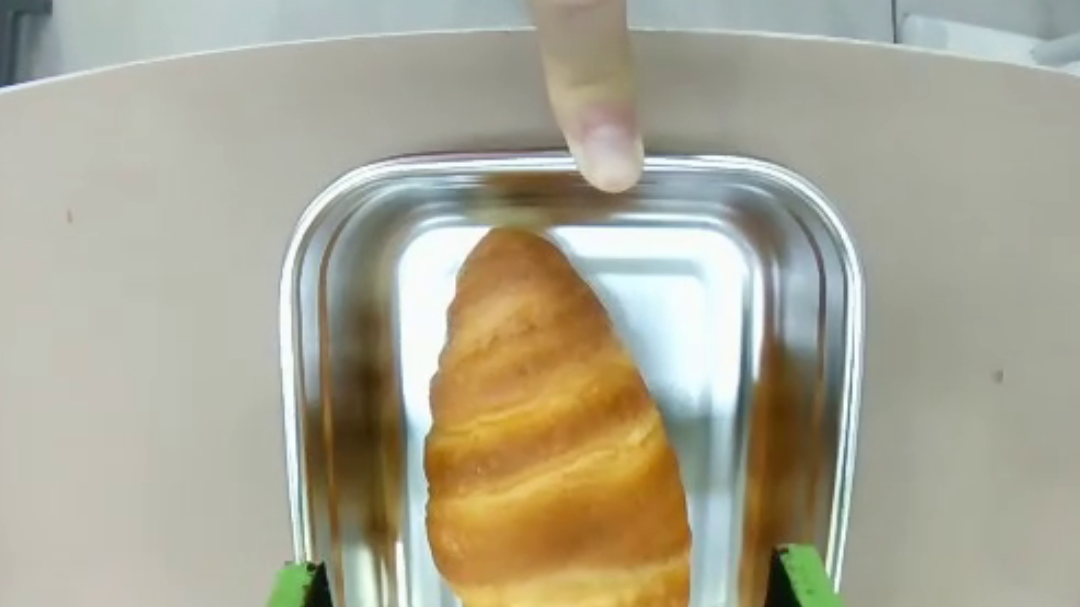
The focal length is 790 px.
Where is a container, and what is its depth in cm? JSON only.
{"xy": [719, 266], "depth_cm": 20.6}
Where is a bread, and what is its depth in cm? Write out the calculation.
Position in the image: (559, 507)
Edges: (428, 482), (680, 482)
Apparent span = 680 - 428 = 252 px
Actual span ≈ 6.3 cm
Distance from the camera = focal length × actual span / apparent span = 790 × 6.3 / 252 = 19.8 cm
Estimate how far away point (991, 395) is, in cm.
21.3
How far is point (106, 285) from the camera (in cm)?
23.1
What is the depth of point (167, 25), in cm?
109.7
